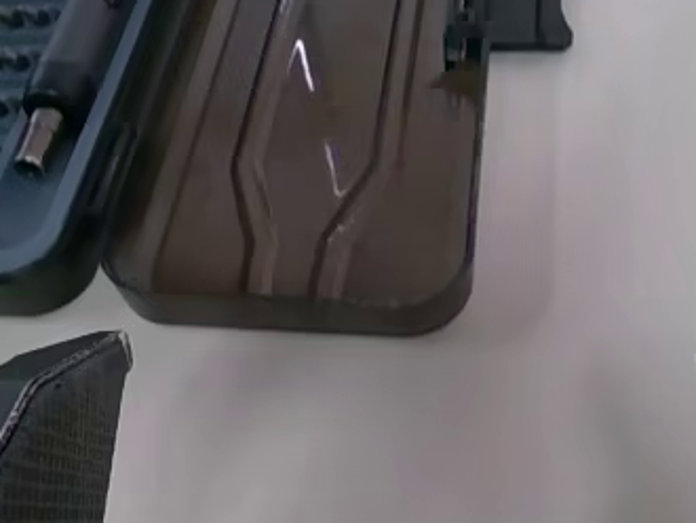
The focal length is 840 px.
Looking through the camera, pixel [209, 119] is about 20.3 centimetres away.
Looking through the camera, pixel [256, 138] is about 19.6 centimetres away.
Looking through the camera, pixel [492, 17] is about 21.1 centimetres away.
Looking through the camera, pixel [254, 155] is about 19.3 centimetres away.
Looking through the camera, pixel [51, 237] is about 17.4 centimetres away.
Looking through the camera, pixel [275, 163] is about 19.1 centimetres away.
